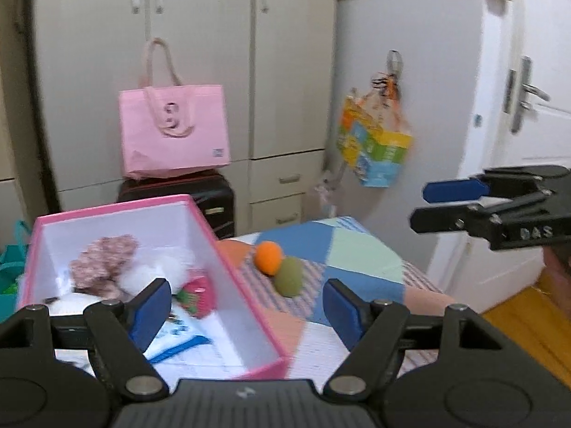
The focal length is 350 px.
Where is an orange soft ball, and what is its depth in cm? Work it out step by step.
Position in the image: (268, 257)
Opposite edges: (260, 272), (273, 242)
Size in the image = sqrt((273 - 260)^2 + (272 - 242)^2) = 33 px
Real size ≈ 4.6 cm
Depth = focal length * real size / size in the image = 350 * 4.6 / 33 = 48.8 cm
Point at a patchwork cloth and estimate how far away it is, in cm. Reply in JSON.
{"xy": [355, 261], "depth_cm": 51.5}
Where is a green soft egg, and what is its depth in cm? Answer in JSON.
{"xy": [289, 276], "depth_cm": 44.2}
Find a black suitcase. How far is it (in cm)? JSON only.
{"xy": [212, 197], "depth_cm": 102.0}
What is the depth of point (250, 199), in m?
1.370
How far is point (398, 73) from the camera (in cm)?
95.1
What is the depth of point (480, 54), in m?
0.647
